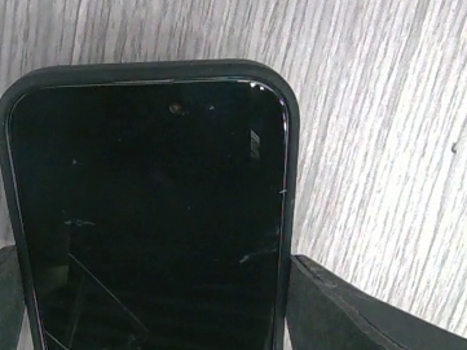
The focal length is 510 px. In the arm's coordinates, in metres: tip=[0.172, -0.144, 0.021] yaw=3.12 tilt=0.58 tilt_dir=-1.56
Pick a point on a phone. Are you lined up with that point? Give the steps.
Phone: at (149, 173)
Spot straight below the gripper: (154, 269)
Offset right in the image: about -0.001 m
Offset up in the image: about 0.031 m
Image right, in the arm's axes = (cos(yaw), sin(yaw)) = (cos(3.12), sin(3.12)) = (-1.000, 0.022)
Image up, in the arm's axes = (-sin(yaw), cos(yaw)) = (-0.022, -1.000)
Move = offset right * image right + offset up * image up = -0.001 * (-1.000, 0.022) + 0.031 * (-0.022, -1.000) = (0.000, -0.031) m
Target = tip + move = (0.172, -0.144) + (0.000, -0.031) = (0.172, -0.175) m
Distance to move = sqrt(0.000^2 + (-0.031)^2) = 0.031 m
Lined up (within 0.02 m)? 0.031 >= 0.02, so no
